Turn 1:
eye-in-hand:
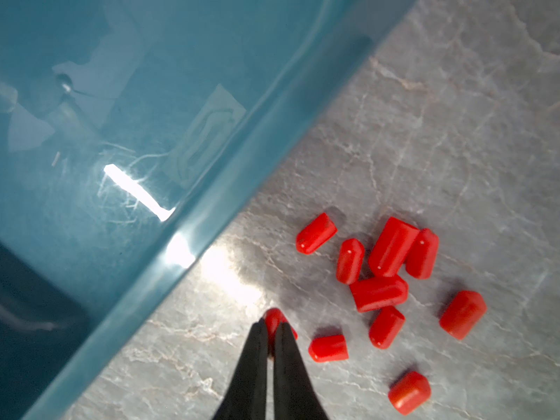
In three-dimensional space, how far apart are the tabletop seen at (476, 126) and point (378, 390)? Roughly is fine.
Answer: approx. 122 mm
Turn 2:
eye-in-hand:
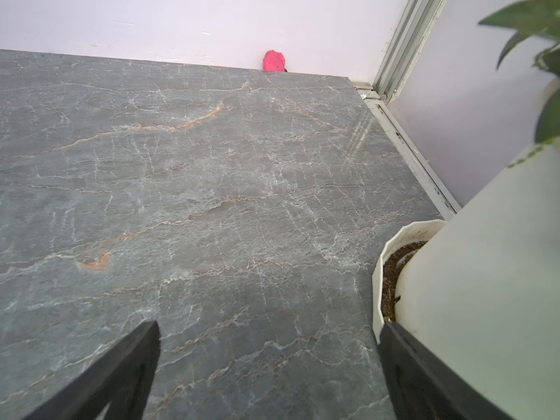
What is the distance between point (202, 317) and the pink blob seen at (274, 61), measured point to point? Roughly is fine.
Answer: approx. 372 mm
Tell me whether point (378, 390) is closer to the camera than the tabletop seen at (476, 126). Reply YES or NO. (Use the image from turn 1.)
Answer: NO
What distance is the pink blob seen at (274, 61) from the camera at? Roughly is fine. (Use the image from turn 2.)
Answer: approx. 381 mm
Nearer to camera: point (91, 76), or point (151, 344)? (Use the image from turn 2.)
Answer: point (151, 344)
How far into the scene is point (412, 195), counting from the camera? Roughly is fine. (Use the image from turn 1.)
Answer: approx. 100 mm
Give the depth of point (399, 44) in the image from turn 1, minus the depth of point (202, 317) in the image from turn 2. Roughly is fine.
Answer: -66 mm
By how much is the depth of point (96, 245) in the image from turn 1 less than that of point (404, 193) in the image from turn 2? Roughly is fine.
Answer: 157 mm
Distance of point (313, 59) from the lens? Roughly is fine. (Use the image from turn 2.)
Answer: approx. 399 mm
